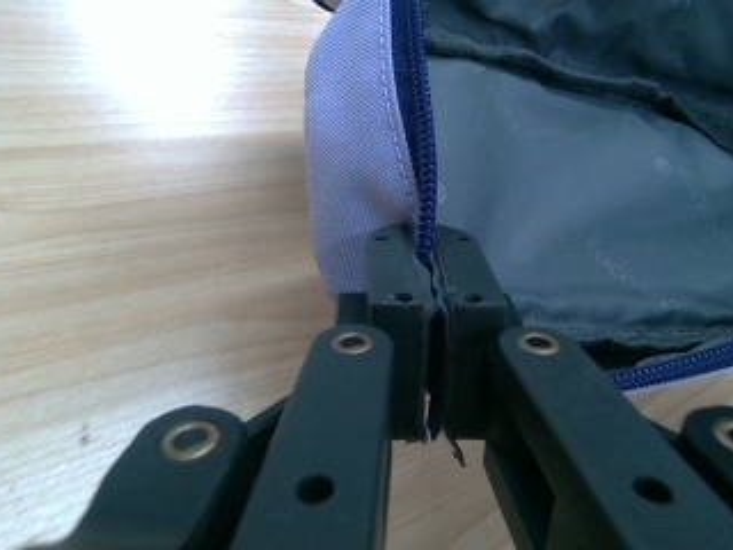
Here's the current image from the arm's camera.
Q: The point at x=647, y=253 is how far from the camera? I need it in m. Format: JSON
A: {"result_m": 0.166}
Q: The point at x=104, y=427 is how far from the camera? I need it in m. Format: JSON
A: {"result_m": 0.160}
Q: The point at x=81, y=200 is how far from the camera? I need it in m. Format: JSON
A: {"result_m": 0.204}
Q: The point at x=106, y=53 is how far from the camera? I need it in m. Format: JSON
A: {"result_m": 0.257}
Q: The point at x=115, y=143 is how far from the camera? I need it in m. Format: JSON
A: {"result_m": 0.226}
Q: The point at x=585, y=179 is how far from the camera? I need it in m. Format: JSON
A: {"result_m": 0.170}
